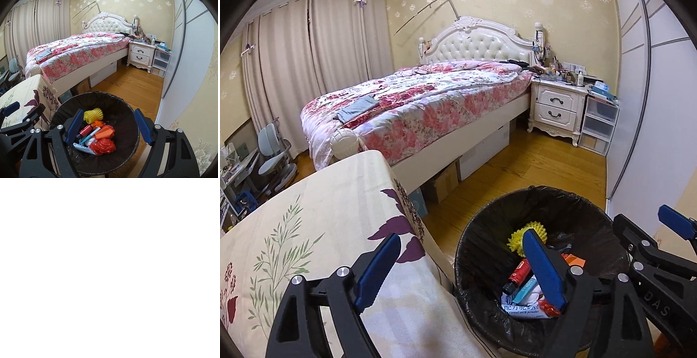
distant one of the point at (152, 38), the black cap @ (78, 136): point at (152, 38)
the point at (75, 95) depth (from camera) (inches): 40.1
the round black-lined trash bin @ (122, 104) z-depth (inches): 10.8
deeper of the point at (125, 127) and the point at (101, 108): point at (101, 108)
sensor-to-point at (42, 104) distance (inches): 9.4
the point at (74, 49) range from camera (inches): 28.3
